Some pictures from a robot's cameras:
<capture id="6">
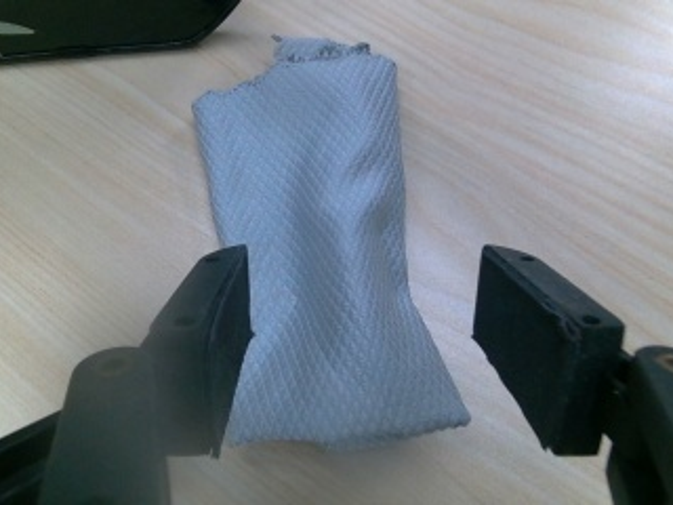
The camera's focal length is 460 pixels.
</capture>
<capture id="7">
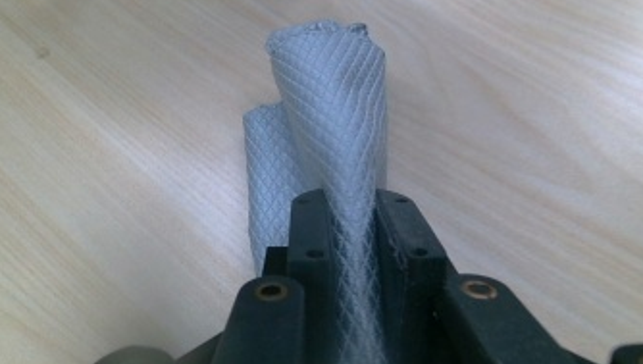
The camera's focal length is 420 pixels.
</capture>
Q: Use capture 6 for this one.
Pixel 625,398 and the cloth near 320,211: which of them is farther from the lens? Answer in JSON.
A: {"value": "cloth near 320,211"}
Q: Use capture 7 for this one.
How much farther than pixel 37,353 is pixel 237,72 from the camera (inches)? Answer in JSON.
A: {"value_in": 2.0}
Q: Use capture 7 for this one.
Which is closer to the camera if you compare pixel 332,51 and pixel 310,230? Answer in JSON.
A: {"value": "pixel 310,230"}
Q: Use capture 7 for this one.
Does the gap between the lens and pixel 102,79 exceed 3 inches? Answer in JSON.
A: {"value": true}
